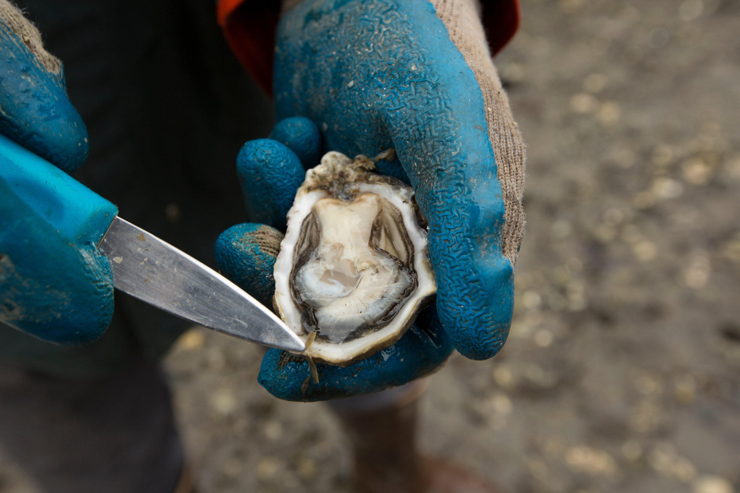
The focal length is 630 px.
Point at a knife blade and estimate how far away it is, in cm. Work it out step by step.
Position in the image: (189, 288)
Edge pixels: (102, 239), (302, 350)
Apparent size = √((302 - 102)² + (350 - 239)²) = 229 px
True size ≈ 7.9 cm
Depth = focal length · true size / apparent size = 630 · 7.9 / 229 = 21.7 cm
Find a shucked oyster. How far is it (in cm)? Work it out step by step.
Position in the image: (351, 262)
Edge pixels: (346, 365), (360, 155)
Apparent size = √((360 - 346)² + (365 - 155)²) = 210 px
True size ≈ 8.6 cm
Depth = focal length · true size / apparent size = 630 · 8.6 / 210 = 25.8 cm
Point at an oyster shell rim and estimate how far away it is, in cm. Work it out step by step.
Position in the image: (420, 265)
Edge pixels: (338, 364), (372, 173)
Apparent size = √((372 - 338)² + (364 - 173)²) = 194 px
True size ≈ 7.6 cm
Depth = focal length · true size / apparent size = 630 · 7.6 / 194 = 24.7 cm
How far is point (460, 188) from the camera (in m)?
0.21
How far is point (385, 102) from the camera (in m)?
0.24
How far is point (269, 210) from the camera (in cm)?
26.8
